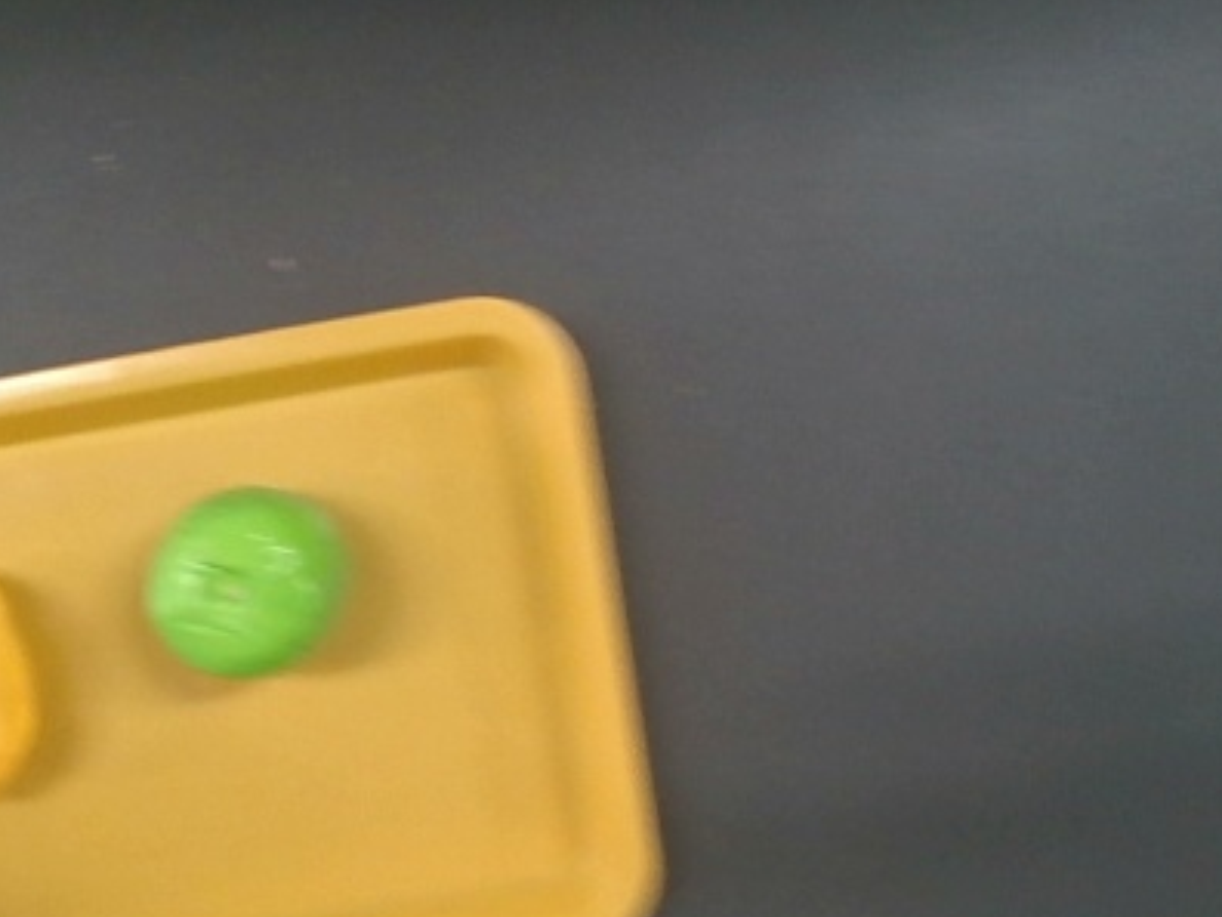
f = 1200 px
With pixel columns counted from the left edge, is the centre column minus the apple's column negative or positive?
positive
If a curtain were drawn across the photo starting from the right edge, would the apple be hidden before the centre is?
no
